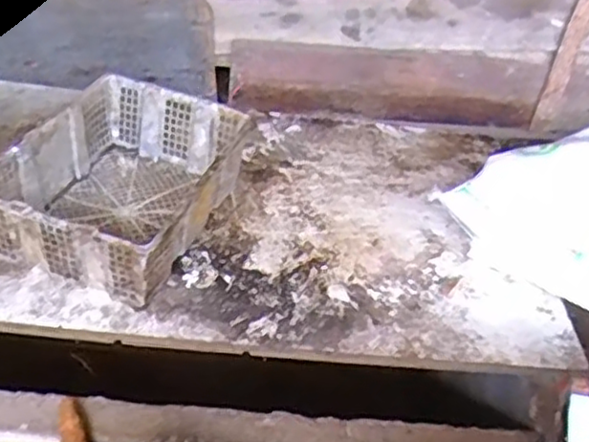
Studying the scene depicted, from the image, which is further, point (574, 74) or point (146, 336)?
point (574, 74)

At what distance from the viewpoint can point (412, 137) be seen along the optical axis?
5.781ft

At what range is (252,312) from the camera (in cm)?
123.9

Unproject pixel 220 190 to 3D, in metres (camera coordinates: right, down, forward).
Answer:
(-0.157, -0.064, 1.469)

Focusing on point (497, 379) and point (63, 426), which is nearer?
point (63, 426)

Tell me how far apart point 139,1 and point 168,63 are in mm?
167

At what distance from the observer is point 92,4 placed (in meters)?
1.650

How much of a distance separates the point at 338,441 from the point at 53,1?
1.205m

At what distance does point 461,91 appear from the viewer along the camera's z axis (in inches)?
72.14

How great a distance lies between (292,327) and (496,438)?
38.2 cm

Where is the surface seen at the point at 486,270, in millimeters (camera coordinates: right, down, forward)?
(383, 98, 1374)

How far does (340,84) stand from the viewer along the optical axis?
5.933 feet

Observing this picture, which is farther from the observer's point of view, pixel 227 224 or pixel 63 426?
pixel 227 224

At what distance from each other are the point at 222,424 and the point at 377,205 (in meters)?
0.664

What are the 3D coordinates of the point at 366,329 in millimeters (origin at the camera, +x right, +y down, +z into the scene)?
(129, 194, 1233)

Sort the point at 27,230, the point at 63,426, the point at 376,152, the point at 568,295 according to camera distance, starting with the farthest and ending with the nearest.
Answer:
the point at 376,152
the point at 568,295
the point at 27,230
the point at 63,426

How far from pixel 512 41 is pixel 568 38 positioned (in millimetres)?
144

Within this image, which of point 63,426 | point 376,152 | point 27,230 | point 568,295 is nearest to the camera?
point 63,426

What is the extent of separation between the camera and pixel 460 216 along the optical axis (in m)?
1.372

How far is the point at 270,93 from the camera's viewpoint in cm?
176.2

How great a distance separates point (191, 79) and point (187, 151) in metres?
0.323

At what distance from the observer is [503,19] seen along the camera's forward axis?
168.6 cm

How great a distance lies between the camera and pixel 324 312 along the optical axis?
1256 millimetres
